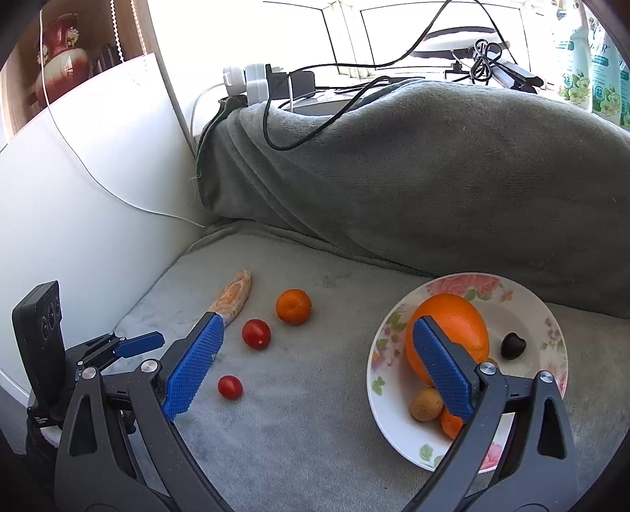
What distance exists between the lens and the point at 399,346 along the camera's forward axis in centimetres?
18.1

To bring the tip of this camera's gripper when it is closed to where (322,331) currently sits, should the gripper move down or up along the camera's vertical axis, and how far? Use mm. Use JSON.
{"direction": "down", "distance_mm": 47}

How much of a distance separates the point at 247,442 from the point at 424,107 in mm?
304

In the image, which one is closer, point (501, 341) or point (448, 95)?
point (448, 95)

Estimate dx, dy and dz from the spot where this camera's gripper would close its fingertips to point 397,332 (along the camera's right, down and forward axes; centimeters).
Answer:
(6.7, 3.4, 5.8)

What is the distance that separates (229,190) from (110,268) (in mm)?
253

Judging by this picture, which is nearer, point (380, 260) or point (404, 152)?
point (404, 152)

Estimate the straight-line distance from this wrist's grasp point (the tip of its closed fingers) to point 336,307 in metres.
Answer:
0.127

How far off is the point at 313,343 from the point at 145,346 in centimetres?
18.0

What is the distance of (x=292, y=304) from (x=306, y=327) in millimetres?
30

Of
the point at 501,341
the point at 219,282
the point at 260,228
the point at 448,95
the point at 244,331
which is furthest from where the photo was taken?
the point at 260,228

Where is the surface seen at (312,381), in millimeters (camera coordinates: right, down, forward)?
(-4, 120, 194)

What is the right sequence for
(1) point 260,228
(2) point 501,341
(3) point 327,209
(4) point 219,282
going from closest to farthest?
1. (2) point 501,341
2. (3) point 327,209
3. (4) point 219,282
4. (1) point 260,228

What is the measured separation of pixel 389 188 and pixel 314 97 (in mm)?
170

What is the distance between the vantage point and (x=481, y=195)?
0.501 ft

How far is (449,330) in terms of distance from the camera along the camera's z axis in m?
0.134

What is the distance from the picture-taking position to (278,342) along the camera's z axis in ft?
0.773

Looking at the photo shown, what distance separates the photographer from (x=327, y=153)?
0.661 ft

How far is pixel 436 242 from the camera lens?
217 mm

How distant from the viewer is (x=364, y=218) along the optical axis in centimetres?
25.4

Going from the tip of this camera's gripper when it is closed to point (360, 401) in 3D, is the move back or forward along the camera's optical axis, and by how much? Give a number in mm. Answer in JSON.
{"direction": "forward", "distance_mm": 41}

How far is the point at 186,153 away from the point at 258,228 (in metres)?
0.207

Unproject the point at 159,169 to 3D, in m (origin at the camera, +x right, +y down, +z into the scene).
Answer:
(-0.279, -0.139, 0.349)

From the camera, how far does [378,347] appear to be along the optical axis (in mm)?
177

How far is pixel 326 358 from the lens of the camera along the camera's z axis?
8.26 inches

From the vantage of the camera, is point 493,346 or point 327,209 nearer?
point 493,346

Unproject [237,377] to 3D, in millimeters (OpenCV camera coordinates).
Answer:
(-80, 131, 211)
